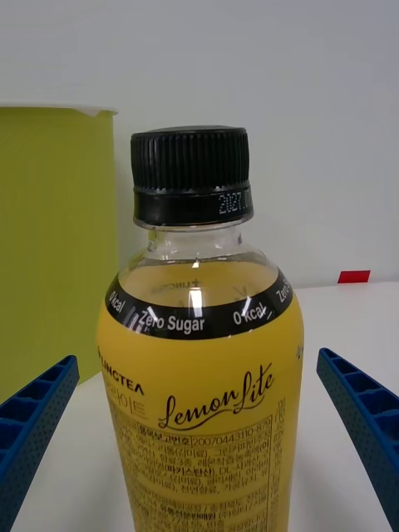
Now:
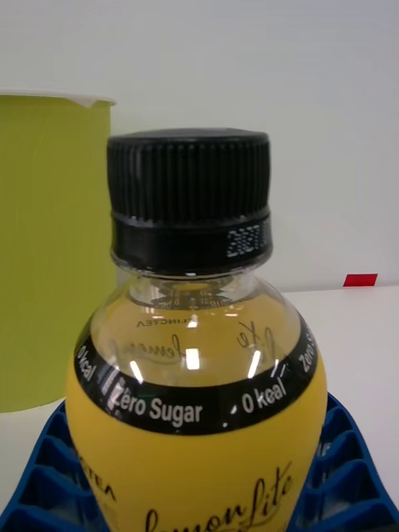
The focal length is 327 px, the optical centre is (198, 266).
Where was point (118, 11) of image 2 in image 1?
[119, 28]
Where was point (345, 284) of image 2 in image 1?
[339, 281]
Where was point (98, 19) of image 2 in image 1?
[100, 36]
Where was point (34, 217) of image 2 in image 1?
[46, 216]
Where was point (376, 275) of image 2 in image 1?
[369, 272]
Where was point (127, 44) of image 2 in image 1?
[127, 58]
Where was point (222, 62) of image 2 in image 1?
[216, 73]
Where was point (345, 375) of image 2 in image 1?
hidden
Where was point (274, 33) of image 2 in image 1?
[264, 46]
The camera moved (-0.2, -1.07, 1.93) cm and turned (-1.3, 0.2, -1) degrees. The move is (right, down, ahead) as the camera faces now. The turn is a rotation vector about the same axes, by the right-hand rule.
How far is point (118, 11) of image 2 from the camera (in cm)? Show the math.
Match in image 1: (119, 28)
Lens distortion: too large to triangulate
Depth: about 30.4 cm
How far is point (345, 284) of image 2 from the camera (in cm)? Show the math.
Match in image 1: (339, 281)
Lens distortion: small
Corrected for the turn = (339, 281) rotated by (1.3, -0.2, 1) degrees = (337, 276)
Parallax in x = 337 - 345 = -8 px, too small to triangulate
Depth: about 44.9 cm
